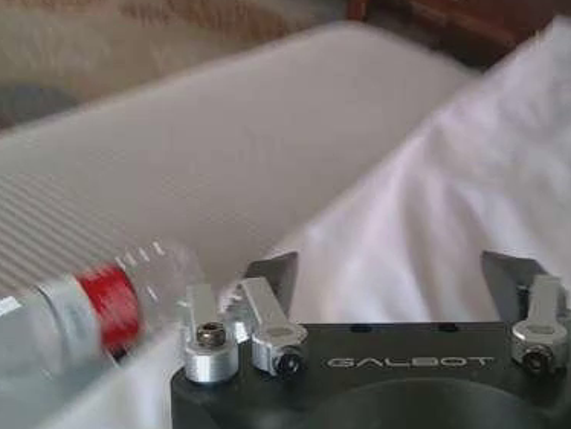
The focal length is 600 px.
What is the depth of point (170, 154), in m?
0.73
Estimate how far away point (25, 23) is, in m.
1.93
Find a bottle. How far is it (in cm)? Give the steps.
Location: (43, 330)
Opposite edges: (29, 289), (59, 372)
Size in the image = √((59 - 29)² + (372 - 289)²) = 88 px
Real size ≈ 6.0 cm
Distance from the camera = focal length × real size / size in the image = 600 × 6.0 / 88 = 40.9 cm
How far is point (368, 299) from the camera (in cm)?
35.3
